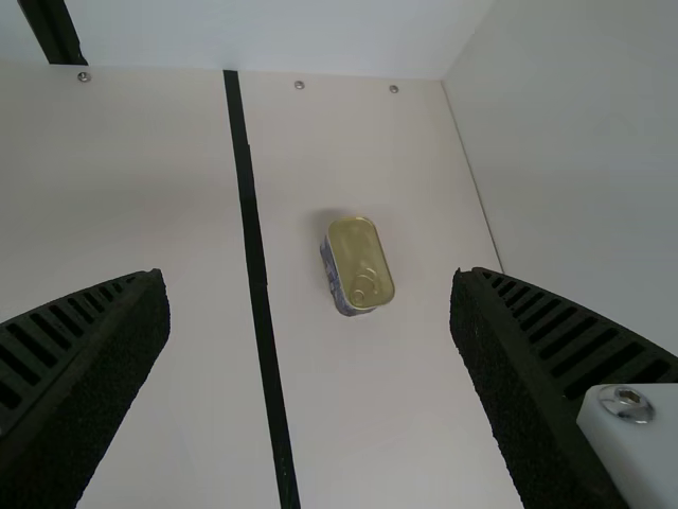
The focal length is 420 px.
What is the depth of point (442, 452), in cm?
43.1
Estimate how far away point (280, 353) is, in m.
0.424
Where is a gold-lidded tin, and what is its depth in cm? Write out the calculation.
Pixel: (356, 267)
Opposite edges: (340, 218), (369, 310)
Apparent span = √((369 − 340)² + (310 − 218)²) = 96 px
Real span ≈ 10.1 cm
Depth = focal length × real span ÷ apparent span = 420 × 10.1 ÷ 96 = 44.2 cm
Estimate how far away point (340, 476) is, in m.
0.397
